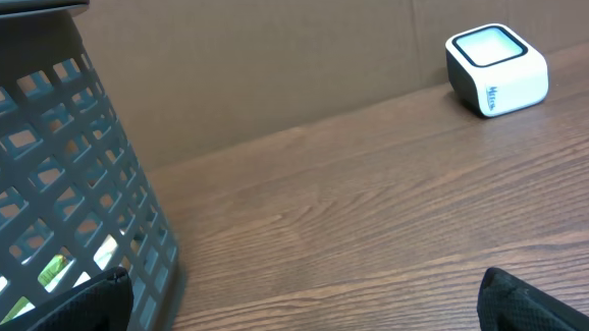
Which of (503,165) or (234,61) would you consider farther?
(234,61)

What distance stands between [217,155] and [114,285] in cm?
56.1

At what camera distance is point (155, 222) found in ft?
1.020

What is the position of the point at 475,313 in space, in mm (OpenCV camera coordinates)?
(48, 39, 86)

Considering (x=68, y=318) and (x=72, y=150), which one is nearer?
(x=68, y=318)

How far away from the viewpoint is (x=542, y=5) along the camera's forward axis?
520 millimetres

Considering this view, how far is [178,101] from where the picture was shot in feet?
2.096

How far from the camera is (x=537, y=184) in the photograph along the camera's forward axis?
0.319m

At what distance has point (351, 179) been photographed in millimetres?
428

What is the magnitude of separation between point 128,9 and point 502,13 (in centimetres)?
62.1

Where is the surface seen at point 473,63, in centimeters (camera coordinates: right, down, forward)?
(24.1, -13.7, 44.0)

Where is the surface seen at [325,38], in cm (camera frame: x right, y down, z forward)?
(5.3, -21.7, 56.6)

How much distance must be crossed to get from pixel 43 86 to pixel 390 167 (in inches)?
14.02

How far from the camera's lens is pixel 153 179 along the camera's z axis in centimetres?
63.8

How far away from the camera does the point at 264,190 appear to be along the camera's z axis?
47.5cm

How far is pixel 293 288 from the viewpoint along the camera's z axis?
1.016ft

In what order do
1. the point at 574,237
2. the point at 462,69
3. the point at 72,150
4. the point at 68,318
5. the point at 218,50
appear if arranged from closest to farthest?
the point at 68,318 → the point at 72,150 → the point at 574,237 → the point at 462,69 → the point at 218,50

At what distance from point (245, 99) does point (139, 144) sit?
0.825 feet

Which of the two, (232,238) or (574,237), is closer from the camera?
(574,237)

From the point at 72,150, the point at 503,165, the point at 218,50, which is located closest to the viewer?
the point at 72,150

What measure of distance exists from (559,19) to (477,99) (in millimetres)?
256

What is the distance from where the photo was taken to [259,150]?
595 millimetres

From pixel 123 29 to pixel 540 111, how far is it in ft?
2.157
